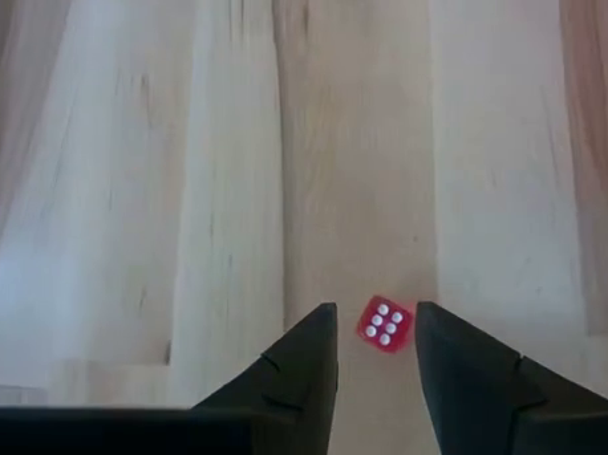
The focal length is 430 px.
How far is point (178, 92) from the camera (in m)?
0.161
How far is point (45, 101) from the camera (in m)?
0.167
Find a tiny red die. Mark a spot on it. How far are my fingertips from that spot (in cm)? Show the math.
Where the fingertips would meet: at (379, 317), depth ≈ 11.0 cm
Tiny red die: at (384, 324), depth ≈ 12.7 cm
Forward = object depth − fingertip depth = 12.7 − 11.0 = 1.7 cm
Right of the fingertips ≈ 0.3 cm
Down from the fingertips ≈ 0.5 cm
Total distance = √(forward² + right² + down²) = √(1.7² + 0.3² + 0.5²) = 1.8 cm
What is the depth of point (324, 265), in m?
0.143
